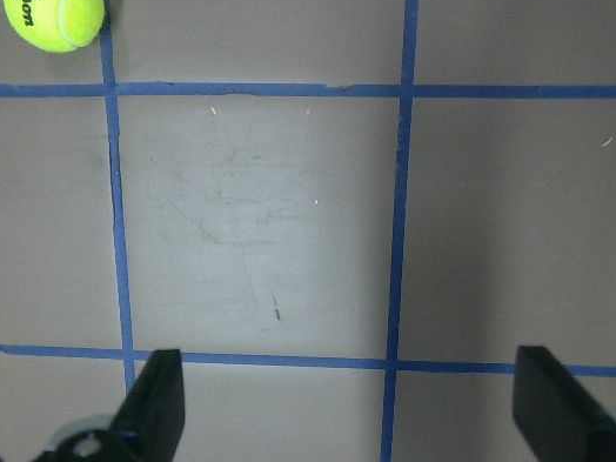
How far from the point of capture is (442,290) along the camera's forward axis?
47.0 centimetres

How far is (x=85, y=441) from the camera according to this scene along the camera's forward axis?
9.8 cm

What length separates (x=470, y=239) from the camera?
45.8cm

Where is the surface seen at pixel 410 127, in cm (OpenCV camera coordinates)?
(8.2, -8.3, 43.7)

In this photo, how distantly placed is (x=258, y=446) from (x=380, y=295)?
188 millimetres

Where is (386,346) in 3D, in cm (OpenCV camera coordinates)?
(6.9, 10.2, 48.6)

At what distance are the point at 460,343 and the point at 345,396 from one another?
4.48 inches

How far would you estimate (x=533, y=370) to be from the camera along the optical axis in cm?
13.2

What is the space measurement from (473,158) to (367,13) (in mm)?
140

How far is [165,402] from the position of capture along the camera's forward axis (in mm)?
127

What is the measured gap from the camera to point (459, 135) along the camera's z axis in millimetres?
437

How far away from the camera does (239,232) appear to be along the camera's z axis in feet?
1.533

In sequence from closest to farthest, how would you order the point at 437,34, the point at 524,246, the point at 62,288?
the point at 437,34 → the point at 524,246 → the point at 62,288

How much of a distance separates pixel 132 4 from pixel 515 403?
0.406 metres

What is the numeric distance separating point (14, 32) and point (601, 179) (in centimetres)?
48.3

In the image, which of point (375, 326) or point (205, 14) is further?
point (375, 326)

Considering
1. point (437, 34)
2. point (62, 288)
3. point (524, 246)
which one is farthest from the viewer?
point (62, 288)

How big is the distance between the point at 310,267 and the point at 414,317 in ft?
0.329

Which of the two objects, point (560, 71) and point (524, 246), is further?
point (524, 246)

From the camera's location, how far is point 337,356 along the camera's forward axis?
0.491m

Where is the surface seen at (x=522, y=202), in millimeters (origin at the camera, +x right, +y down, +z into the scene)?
(175, -23, 447)

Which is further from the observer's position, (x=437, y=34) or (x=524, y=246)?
(x=524, y=246)

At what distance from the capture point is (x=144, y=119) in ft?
1.468
